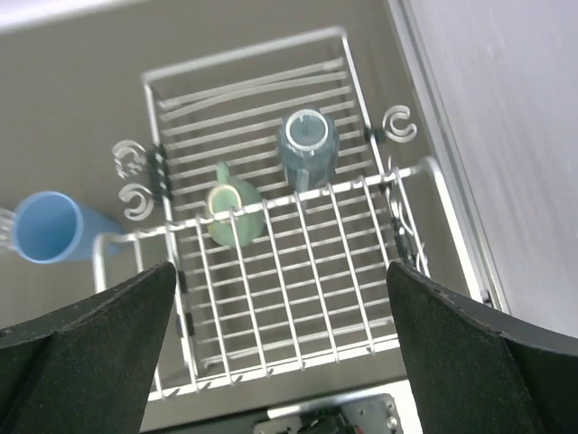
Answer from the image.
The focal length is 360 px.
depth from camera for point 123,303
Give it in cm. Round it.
10cm
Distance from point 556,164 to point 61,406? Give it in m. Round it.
0.47m
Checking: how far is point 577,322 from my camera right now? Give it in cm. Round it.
40cm
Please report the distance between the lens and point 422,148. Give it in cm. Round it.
55cm
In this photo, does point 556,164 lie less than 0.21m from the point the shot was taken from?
nope
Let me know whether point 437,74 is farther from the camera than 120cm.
nope
